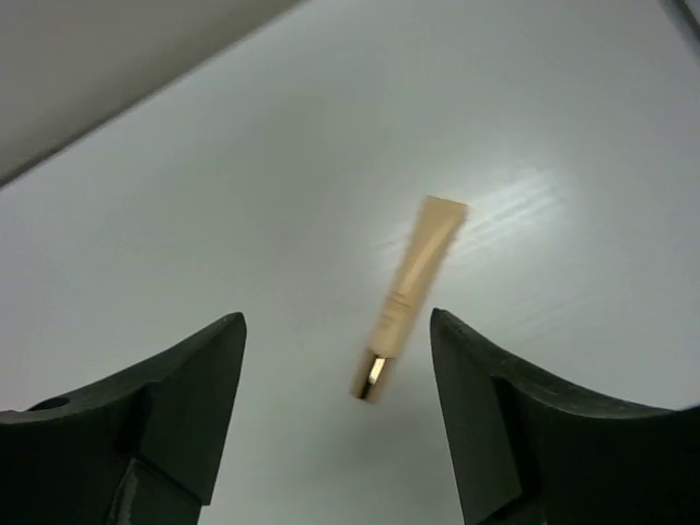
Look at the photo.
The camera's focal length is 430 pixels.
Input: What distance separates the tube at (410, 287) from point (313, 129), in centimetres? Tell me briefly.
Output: The 3D distance between the tube at (410, 287) and point (313, 129) comes to 12.3 centimetres.
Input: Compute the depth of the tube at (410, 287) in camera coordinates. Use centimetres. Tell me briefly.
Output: The depth of the tube at (410, 287) is 25.6 centimetres.
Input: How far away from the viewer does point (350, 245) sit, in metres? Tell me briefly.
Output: The distance between the lens and point (350, 245) is 0.274 metres.
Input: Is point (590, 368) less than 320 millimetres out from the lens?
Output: yes
